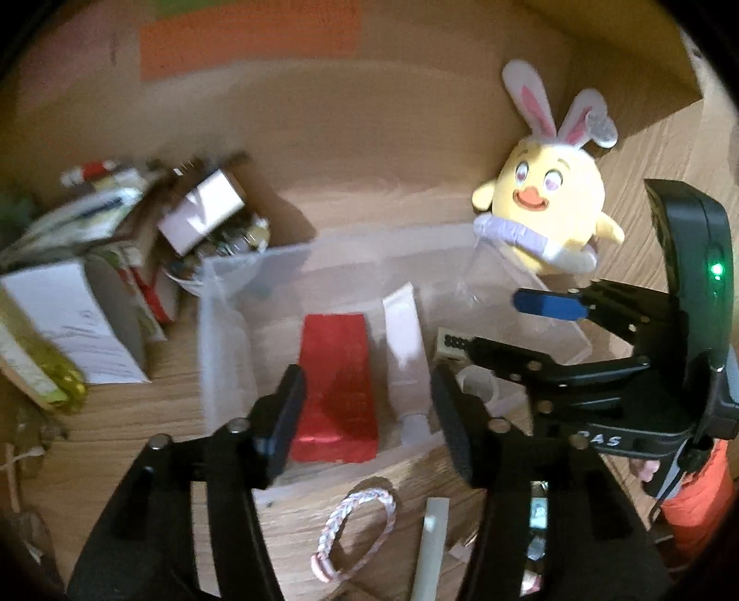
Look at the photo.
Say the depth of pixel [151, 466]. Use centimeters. 5.1 cm
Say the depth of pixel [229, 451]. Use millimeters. 62 mm
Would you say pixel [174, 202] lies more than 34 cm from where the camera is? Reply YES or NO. NO
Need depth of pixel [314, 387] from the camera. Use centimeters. 18.2 cm
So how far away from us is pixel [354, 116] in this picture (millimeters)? 246 mm
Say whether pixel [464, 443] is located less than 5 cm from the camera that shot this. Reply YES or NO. NO
